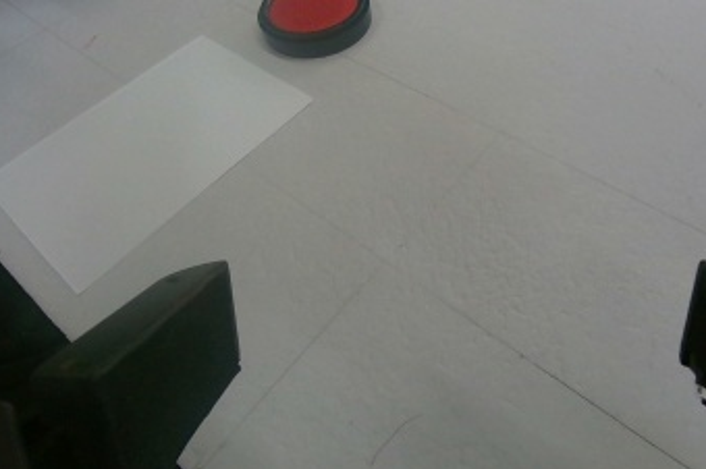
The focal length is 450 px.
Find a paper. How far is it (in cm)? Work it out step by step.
Pixel: (94, 187)
Edge pixels: (30, 238), (244, 60)
Size in the image = √((244 − 30)² + (238 − 60)²) = 278 px
Real size ≈ 14.7 cm
Distance from the camera = focal length × real size / size in the image = 450 × 14.7 / 278 = 23.8 cm
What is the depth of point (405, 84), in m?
0.252
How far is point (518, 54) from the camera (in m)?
0.258
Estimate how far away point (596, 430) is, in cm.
15.8
